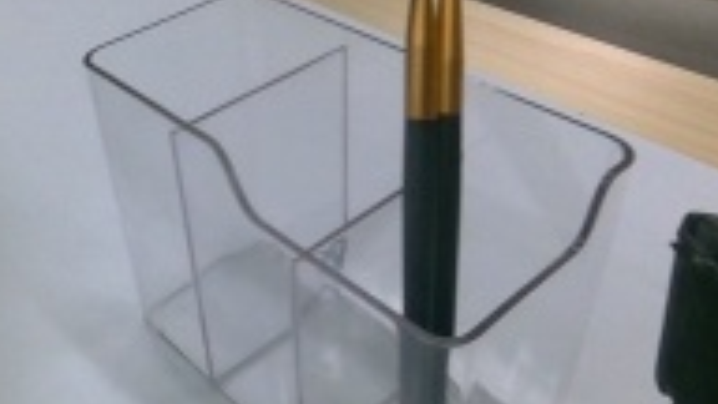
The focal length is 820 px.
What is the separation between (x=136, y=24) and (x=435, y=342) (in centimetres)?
35.1

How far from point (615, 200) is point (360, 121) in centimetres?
7.9

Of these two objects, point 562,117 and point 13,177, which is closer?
point 562,117

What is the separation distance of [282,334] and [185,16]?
0.097 m

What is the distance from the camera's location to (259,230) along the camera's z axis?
179mm

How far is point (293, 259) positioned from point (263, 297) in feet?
0.074

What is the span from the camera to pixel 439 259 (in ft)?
0.647

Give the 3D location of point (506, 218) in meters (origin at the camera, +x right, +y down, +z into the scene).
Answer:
(0.036, 0.004, 0.211)

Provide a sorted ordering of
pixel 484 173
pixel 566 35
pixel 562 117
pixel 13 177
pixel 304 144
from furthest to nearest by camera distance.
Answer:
pixel 566 35
pixel 13 177
pixel 304 144
pixel 484 173
pixel 562 117

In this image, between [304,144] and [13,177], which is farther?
[13,177]

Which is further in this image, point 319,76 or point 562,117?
point 319,76

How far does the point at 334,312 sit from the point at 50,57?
12.30 inches

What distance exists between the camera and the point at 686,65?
1.706m

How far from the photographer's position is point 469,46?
46.8 cm

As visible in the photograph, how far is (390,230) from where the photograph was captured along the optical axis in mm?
197

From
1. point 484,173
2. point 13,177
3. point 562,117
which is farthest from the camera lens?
point 13,177

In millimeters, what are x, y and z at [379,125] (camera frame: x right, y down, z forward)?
(5, -21, 228)

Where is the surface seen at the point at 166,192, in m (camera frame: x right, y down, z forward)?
(-0.050, -0.002, 0.207)

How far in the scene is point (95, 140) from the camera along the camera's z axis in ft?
1.171

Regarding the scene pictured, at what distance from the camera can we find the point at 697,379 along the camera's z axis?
3.81 inches

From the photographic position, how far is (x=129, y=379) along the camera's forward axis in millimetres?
251

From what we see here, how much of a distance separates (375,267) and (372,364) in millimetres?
36

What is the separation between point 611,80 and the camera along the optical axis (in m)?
0.436
